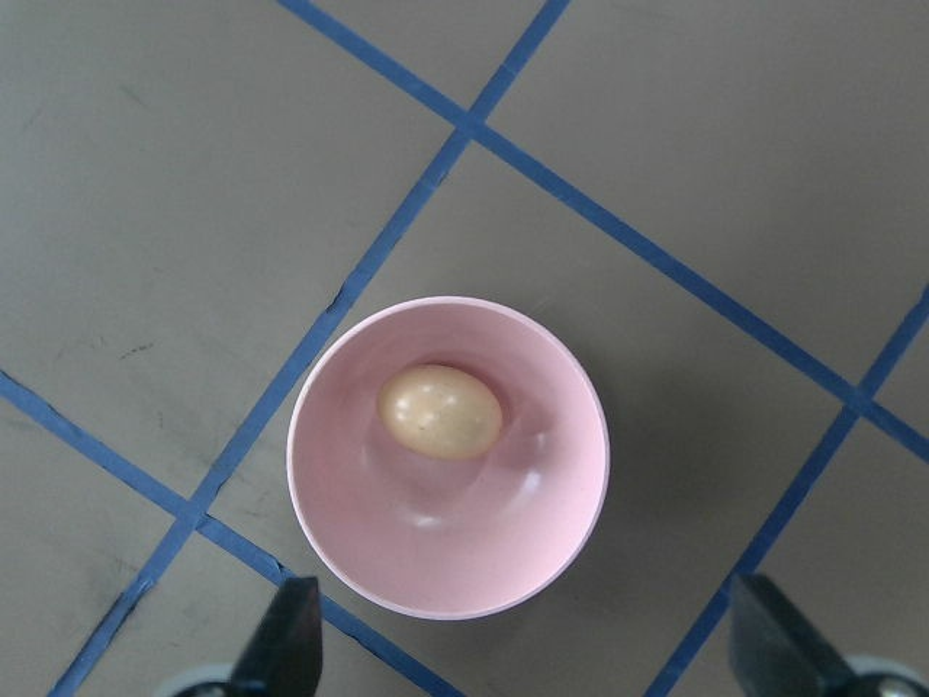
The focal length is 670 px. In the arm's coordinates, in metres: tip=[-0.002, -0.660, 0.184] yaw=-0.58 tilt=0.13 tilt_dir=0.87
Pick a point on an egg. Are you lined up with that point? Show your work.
Egg: at (440, 413)
Where the gripper would land: (489, 478)
Error right in the image ≈ -0.023 m
Error up in the image ≈ 0.033 m
Image right, in the arm's axes = (cos(yaw), sin(yaw)) = (cos(-0.58), sin(-0.58)) = (0.836, -0.548)
Image up, in the arm's axes = (-sin(yaw), cos(yaw)) = (0.548, 0.836)
Move = error right × image right + error up × image up = -0.023 × (0.836, -0.548) + 0.033 × (0.548, 0.836) = (-0.001, 0.040) m
Goal = tip + move = (-0.002, -0.660) + (-0.001, 0.040) = (-0.003, -0.620) m
Distance to move = √((-0.001)² + 0.040²) = 0.040 m
Lined up (within 0.02 m)? 0.040 ≥ 0.02, so no
